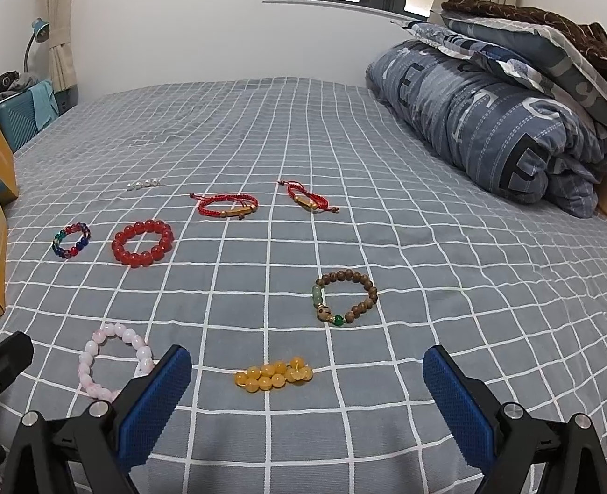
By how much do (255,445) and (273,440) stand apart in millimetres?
12

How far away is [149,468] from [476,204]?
0.534 m

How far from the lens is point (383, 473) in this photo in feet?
0.419

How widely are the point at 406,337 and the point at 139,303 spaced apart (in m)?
0.235

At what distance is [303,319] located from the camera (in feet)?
0.755

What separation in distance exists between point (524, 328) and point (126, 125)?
3.542ft

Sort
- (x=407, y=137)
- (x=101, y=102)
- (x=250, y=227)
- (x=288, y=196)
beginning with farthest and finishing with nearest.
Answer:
(x=101, y=102) > (x=407, y=137) > (x=288, y=196) > (x=250, y=227)

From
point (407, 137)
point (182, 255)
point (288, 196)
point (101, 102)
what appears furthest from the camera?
point (101, 102)

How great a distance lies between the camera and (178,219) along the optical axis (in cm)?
32.9

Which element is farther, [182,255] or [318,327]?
[182,255]

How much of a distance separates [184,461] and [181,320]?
4.57 inches

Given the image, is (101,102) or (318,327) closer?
(318,327)

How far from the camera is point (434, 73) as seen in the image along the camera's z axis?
0.616 metres

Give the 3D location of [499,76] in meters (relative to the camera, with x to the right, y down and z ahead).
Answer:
(0.413, -0.376, 0.427)

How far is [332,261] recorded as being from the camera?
11.37 inches

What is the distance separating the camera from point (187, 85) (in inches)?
39.88

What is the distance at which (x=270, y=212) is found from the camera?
1.148 feet

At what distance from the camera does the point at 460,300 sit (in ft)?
0.827

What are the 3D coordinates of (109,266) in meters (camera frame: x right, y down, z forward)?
(-0.208, 0.016, 0.257)

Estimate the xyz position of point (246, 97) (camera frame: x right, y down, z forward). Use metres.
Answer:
(-0.204, -0.539, 0.921)

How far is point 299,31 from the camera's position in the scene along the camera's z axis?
94.7cm

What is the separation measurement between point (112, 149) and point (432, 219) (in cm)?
71.8

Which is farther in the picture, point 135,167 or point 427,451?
point 135,167
